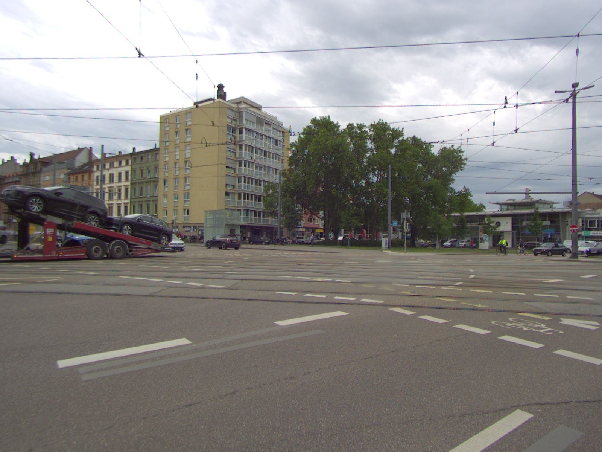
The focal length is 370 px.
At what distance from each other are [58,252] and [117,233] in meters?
3.15

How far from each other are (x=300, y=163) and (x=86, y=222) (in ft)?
149

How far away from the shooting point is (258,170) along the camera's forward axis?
67251mm

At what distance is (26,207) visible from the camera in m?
17.4

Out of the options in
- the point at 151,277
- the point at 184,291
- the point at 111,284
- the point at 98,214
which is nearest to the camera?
the point at 184,291

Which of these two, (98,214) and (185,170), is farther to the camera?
(185,170)

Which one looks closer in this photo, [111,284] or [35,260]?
[111,284]

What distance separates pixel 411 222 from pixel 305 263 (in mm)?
52426

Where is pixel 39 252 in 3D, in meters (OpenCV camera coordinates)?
(-11.62, 1.15, 16.03)

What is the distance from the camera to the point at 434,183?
5956cm

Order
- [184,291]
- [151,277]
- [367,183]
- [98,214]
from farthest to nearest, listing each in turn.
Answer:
1. [367,183]
2. [98,214]
3. [151,277]
4. [184,291]

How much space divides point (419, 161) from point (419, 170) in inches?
471

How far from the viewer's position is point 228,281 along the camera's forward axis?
395 inches

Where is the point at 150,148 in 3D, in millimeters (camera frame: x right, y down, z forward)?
(-28684, -14180, 69768)

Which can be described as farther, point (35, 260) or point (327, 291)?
point (35, 260)

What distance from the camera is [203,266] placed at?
14.0 metres

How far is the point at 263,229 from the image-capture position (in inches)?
2776

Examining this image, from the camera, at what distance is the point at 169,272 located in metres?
11.6

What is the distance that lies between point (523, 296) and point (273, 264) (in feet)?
31.4

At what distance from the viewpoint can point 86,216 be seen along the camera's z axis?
18.4m

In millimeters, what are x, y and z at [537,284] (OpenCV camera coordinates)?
(6852, 1624, 10988)

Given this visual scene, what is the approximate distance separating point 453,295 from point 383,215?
4965cm

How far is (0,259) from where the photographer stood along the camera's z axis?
1514 centimetres
